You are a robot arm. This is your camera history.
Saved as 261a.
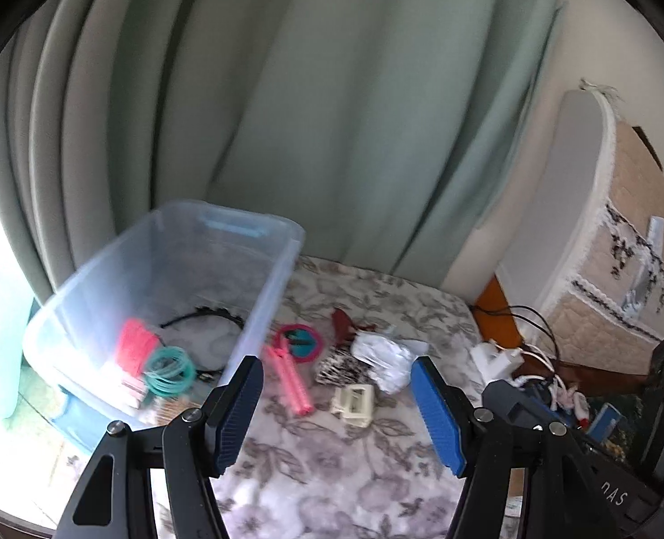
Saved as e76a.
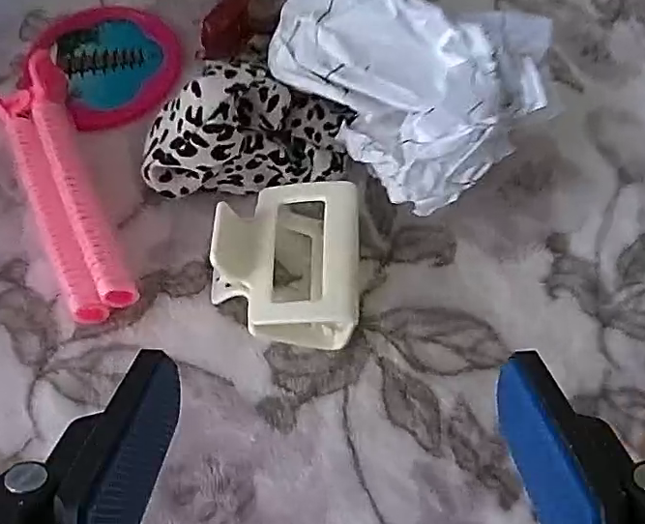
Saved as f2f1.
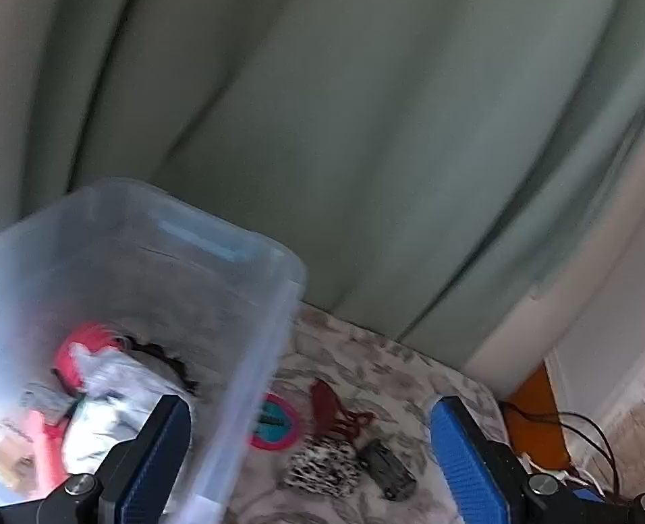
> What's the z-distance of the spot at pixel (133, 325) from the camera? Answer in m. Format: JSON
{"estimate_m": 0.421}
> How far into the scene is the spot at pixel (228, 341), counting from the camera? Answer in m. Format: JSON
{"estimate_m": 0.469}
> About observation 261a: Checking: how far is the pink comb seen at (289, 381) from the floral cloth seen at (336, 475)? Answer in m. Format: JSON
{"estimate_m": 0.131}
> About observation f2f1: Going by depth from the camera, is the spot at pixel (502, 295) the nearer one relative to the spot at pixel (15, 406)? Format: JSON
{"estimate": false}
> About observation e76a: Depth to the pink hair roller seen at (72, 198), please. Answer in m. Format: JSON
{"estimate_m": 0.186}
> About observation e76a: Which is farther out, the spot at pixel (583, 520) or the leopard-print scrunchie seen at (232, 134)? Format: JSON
{"estimate": "leopard-print scrunchie seen at (232, 134)"}
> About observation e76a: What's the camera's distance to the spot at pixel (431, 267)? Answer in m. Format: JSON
{"estimate_m": 0.223}
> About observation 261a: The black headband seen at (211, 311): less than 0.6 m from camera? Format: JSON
{"estimate": true}
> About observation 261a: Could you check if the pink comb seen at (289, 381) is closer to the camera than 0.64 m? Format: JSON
{"estimate": true}
